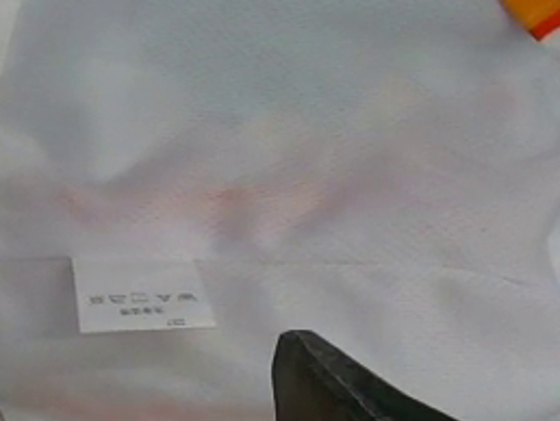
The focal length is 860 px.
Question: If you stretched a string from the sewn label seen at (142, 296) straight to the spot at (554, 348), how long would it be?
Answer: 0.104 meters

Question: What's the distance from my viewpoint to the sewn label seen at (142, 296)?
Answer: 0.233 meters

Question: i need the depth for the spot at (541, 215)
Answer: 0.239 meters

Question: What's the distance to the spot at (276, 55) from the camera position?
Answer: 0.243 meters

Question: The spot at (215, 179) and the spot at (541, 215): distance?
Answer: 0.085 meters

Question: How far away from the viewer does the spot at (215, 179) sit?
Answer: 0.240 meters

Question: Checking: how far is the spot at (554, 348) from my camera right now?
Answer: 0.224 meters

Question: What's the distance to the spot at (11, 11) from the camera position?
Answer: 0.220 meters

